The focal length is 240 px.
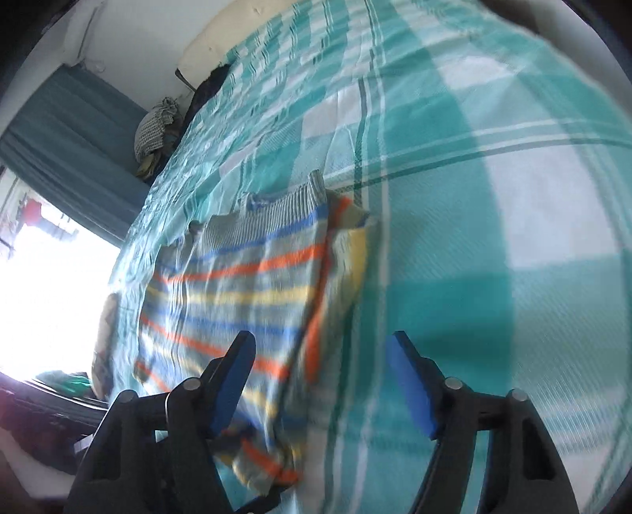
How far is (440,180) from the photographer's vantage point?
0.469ft

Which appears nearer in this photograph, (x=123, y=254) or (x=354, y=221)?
(x=354, y=221)

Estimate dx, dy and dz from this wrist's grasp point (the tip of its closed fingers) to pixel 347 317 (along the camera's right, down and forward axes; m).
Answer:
(0.016, -0.006, 0.025)

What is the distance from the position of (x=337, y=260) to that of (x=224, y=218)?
18.9 centimetres

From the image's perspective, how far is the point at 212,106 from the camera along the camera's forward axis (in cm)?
102.9

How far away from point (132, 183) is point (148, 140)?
41.5 cm

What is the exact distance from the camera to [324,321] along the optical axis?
15.1 cm

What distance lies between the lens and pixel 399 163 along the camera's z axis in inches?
6.66

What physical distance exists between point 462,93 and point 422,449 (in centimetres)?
28.1

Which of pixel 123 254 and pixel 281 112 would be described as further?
pixel 123 254

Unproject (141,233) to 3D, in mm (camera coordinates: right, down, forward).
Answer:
(-708, -146, 761)

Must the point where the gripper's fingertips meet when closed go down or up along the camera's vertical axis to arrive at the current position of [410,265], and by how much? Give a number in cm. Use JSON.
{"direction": "up", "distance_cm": 3.9}

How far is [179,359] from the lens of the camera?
9.62 inches

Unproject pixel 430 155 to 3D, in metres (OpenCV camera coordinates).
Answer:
(0.083, -0.085, 0.154)

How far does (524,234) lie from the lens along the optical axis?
99 millimetres

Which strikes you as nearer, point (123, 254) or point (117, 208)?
point (123, 254)

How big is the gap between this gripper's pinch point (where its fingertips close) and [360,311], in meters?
0.03

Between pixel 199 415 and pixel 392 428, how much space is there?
0.340 ft

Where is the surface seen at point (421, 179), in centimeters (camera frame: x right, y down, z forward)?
(7.1, -6.4, 15.3)

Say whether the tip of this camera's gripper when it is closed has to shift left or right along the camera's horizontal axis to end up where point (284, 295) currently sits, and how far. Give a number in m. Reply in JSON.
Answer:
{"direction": "left", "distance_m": 0.028}

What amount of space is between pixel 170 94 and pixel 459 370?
250.6 centimetres

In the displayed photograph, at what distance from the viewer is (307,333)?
154mm

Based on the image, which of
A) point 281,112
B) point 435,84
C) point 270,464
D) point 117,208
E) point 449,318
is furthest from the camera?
point 117,208

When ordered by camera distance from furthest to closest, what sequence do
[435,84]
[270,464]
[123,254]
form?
[123,254] → [435,84] → [270,464]

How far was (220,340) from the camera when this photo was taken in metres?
0.21

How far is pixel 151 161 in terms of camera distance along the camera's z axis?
5.425 ft

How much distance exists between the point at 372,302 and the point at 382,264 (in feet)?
0.08
